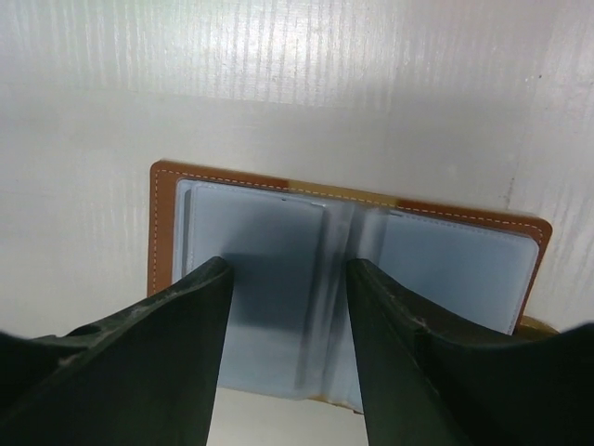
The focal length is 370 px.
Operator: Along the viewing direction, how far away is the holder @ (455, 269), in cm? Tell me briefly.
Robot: About 13.9 centimeters from the camera.
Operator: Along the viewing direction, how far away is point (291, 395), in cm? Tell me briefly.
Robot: About 16.8 centimeters from the camera.
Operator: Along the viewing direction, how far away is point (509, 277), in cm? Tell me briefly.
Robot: About 13.9 centimeters from the camera.
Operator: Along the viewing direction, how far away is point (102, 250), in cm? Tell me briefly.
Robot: About 16.7 centimeters from the camera.
